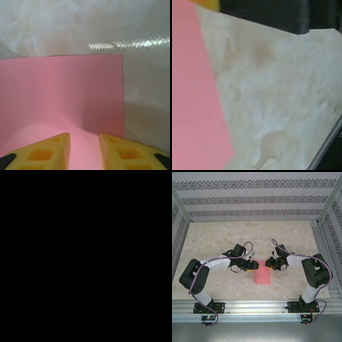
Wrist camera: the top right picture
The distance between the lens and the spot at pixel (299, 132) is 0.329 metres.
Relative to the camera, the spot at pixel (331, 43) sits at a depth of 0.365 metres.
Of the spot at pixel (315, 68) and the spot at pixel (275, 59), the more remote from the camera is the spot at pixel (315, 68).
From the viewpoint of this photo, the spot at pixel (325, 42) is 0.351 metres away.
The depth of the spot at pixel (278, 83) is 0.280 metres.
From the spot at pixel (275, 59) to the spot at pixel (315, 68) it is 0.081 metres.
In camera coordinates, the spot at pixel (262, 64) has a depth of 0.256 metres.
